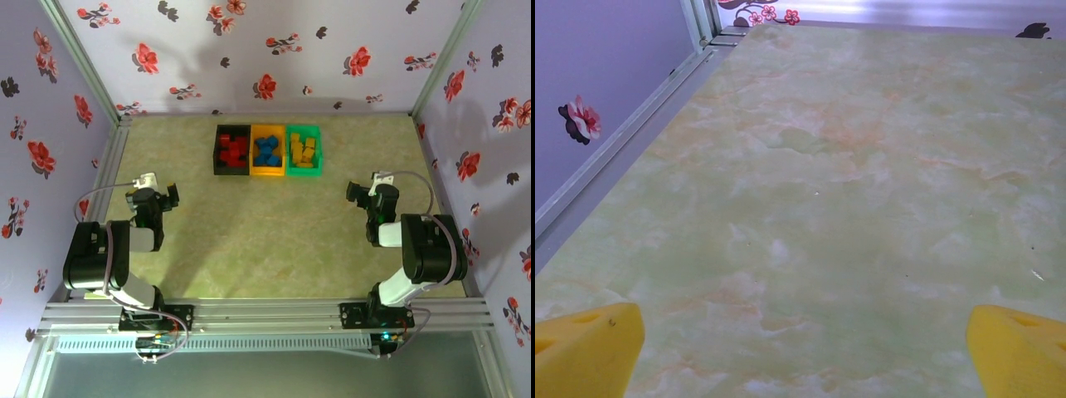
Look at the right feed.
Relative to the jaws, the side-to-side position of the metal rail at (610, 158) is 170 mm to the left.
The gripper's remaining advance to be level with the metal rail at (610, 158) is 191 mm.
